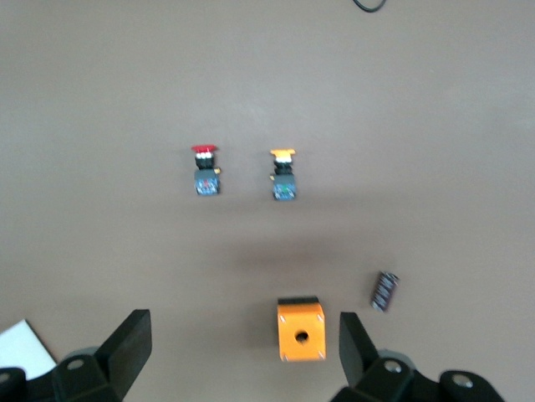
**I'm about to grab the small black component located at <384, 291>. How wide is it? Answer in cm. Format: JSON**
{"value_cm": 3.3}

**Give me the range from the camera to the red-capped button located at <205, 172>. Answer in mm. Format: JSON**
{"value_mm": 510}

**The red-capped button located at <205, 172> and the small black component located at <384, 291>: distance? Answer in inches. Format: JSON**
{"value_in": 14.1}

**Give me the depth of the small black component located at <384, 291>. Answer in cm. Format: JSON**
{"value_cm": 54.5}

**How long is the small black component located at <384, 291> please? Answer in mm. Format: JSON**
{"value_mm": 68}

